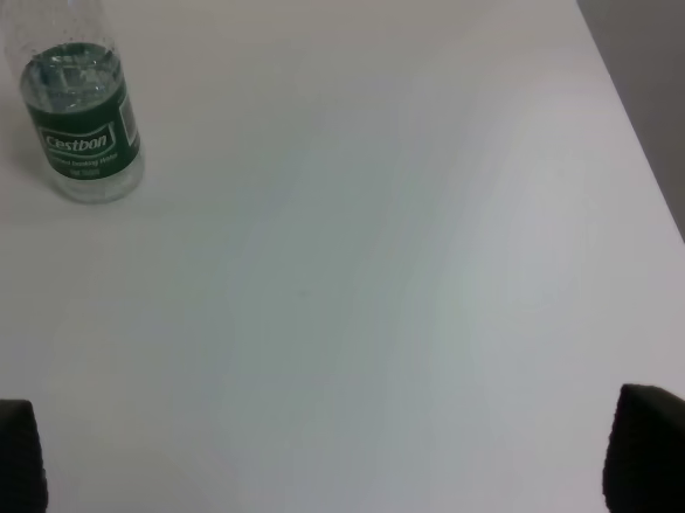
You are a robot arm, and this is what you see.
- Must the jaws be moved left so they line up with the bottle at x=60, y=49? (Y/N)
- Y
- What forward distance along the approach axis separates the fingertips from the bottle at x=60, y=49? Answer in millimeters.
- 282 mm
